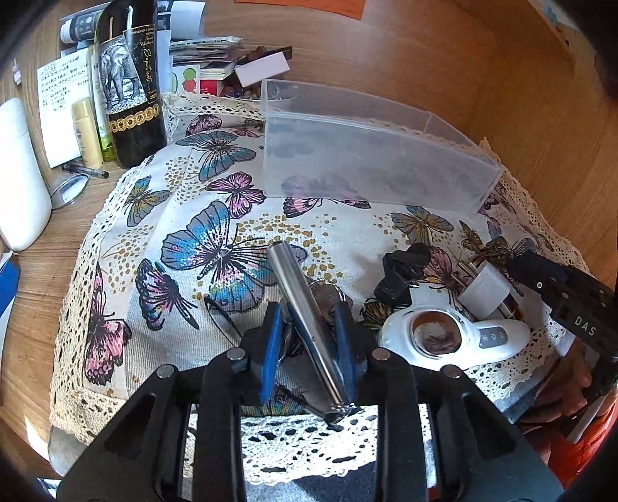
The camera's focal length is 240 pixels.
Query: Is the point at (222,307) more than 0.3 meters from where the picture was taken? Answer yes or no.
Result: no
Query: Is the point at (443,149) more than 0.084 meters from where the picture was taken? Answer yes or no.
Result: yes
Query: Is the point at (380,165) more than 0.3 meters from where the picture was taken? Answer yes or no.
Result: no
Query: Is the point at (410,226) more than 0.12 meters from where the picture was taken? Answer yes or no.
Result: yes
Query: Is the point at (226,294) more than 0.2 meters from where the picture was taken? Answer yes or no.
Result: no
